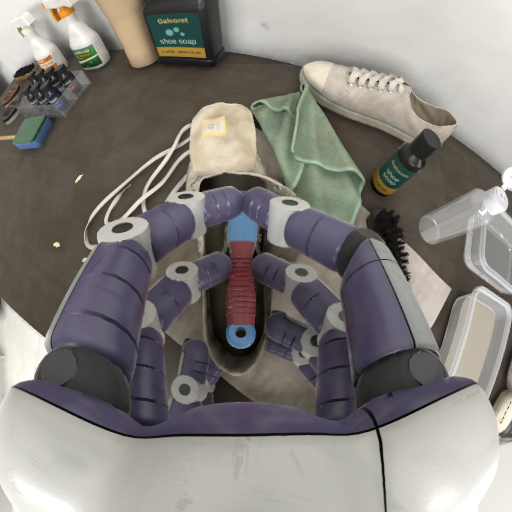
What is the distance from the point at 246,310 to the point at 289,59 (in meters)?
0.44

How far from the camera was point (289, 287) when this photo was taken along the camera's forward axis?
187 mm

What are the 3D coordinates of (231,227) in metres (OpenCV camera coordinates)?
(-0.024, -0.028, 0.236)

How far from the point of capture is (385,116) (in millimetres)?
299

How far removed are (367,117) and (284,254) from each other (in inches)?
10.74

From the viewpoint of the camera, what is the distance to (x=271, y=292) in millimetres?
228

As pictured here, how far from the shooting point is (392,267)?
8.9cm

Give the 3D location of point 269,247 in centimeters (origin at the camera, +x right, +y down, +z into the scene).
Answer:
(1.4, -0.9, 25.0)

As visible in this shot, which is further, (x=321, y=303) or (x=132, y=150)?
(x=132, y=150)

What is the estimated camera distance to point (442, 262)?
0.979 feet

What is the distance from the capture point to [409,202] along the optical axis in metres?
0.31

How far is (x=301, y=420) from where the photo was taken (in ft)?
0.13

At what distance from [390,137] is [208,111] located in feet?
0.96

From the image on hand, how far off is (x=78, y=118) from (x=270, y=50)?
0.39 meters

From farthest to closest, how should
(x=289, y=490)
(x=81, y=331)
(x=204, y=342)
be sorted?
(x=204, y=342), (x=81, y=331), (x=289, y=490)

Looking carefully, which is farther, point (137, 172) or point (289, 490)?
point (137, 172)

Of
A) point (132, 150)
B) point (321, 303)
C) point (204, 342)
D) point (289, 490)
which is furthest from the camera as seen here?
point (132, 150)

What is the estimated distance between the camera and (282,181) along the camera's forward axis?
31.0 cm

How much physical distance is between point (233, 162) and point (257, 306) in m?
0.16

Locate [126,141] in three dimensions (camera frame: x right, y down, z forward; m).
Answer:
(-0.206, -0.182, 0.323)

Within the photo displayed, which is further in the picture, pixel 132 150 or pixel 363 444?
pixel 132 150

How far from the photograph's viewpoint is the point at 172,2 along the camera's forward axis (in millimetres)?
213

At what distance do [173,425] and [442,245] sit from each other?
0.41 meters
